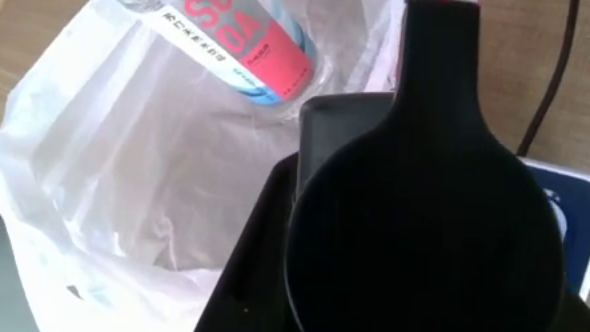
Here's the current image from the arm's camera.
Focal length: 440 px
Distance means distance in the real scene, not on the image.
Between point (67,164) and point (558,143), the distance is 0.310 m.
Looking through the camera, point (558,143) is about 0.235 m away.
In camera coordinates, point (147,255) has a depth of 0.353 m.
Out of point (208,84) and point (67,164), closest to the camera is point (67,164).
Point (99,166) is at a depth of 0.339 m.
